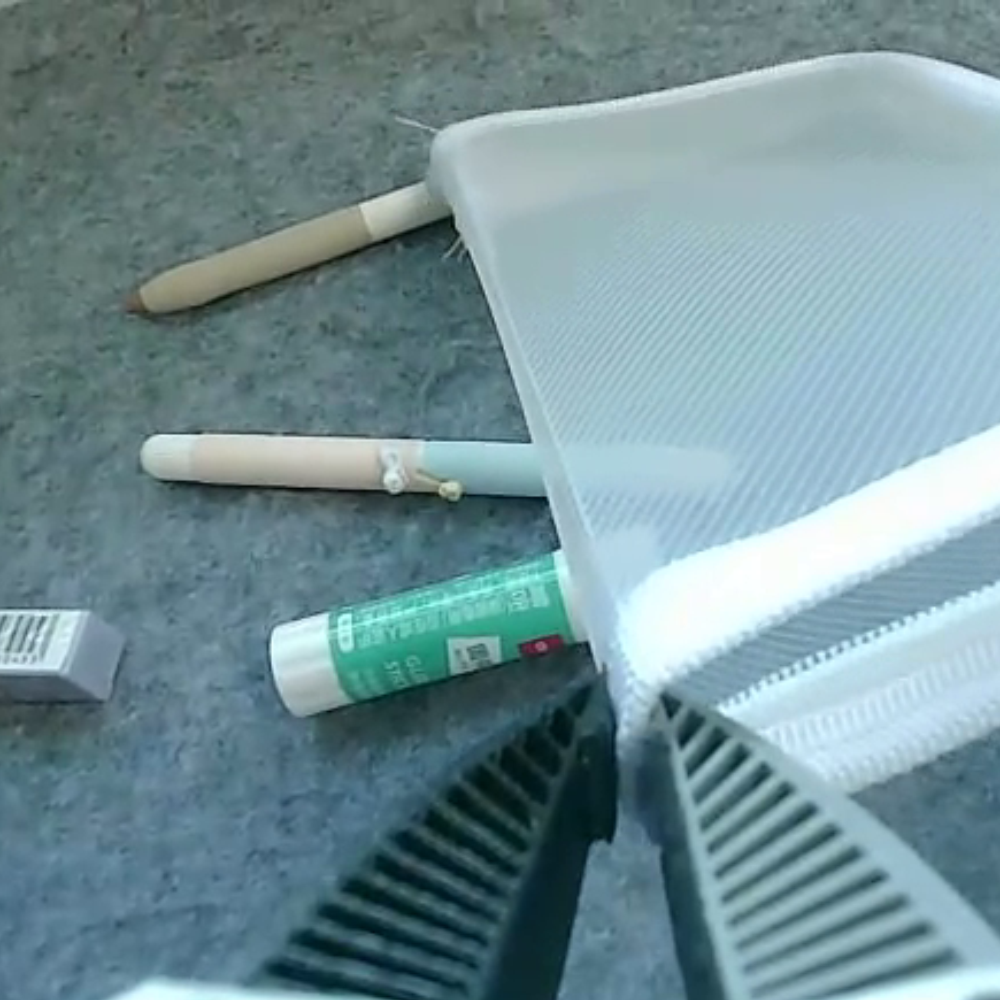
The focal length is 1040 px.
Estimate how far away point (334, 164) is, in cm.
29.7
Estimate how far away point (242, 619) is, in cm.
22.5
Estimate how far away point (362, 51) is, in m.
0.324
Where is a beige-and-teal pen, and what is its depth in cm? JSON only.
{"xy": [332, 460], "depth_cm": 23.1}
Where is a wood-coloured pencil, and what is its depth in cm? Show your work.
Pixel: (286, 251)
Opposite edges: (129, 307), (437, 198)
Apparent size = √((437 - 129)² + (307 - 198)²) = 327 px
True size ≈ 8.6 cm
Depth = focal length × true size / apparent size = 1040 × 8.6 / 327 = 27.4 cm
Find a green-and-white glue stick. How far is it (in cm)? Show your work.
Pixel: (424, 633)
Opposite edges: (411, 591), (435, 682)
Apparent size = √((435 - 411)² + (682 - 591)²) = 94 px
True size ≈ 1.8 cm
Depth = focal length × true size / apparent size = 1040 × 1.8 / 94 = 19.9 cm
